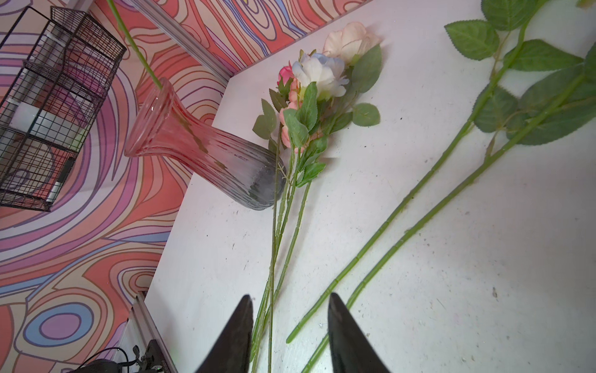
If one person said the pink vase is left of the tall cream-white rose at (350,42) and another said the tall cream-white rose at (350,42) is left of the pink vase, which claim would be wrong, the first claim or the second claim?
The second claim.

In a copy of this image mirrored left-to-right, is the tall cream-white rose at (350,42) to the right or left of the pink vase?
Left.

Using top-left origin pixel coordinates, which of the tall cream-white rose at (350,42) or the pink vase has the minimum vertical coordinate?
The tall cream-white rose.

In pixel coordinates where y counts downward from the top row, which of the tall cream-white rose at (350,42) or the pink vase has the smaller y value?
The tall cream-white rose.

